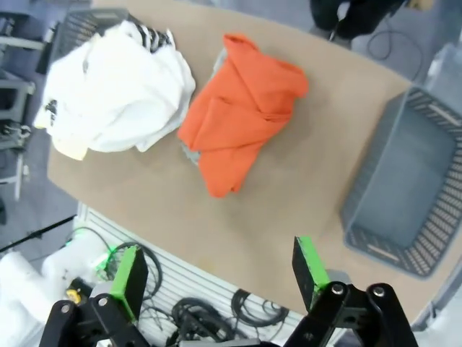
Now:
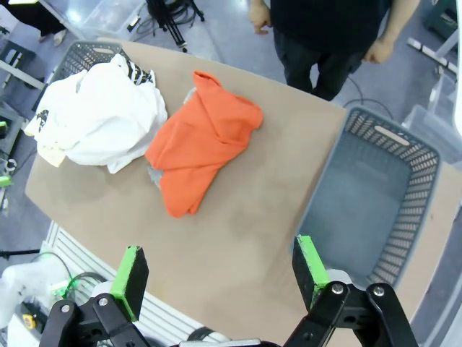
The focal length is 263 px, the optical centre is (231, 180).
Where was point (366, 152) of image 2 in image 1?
[415, 123]
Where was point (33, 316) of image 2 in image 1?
[77, 290]
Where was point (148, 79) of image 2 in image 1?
[165, 42]
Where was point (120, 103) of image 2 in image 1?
[140, 83]
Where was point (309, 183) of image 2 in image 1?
[357, 156]
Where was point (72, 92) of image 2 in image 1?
[79, 73]
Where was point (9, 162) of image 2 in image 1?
[22, 129]
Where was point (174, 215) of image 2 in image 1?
[217, 195]
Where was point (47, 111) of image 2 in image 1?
[55, 101]
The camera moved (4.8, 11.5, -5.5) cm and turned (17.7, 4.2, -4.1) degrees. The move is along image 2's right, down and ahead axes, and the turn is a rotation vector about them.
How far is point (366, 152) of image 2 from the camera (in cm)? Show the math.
In image 1: (415, 123)
Lens distortion: too large to triangulate
Depth by eye ~ 53.9 cm
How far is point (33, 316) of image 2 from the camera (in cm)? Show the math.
In image 1: (77, 290)
Lens distortion: too large to triangulate
Depth by eye ~ 73.0 cm
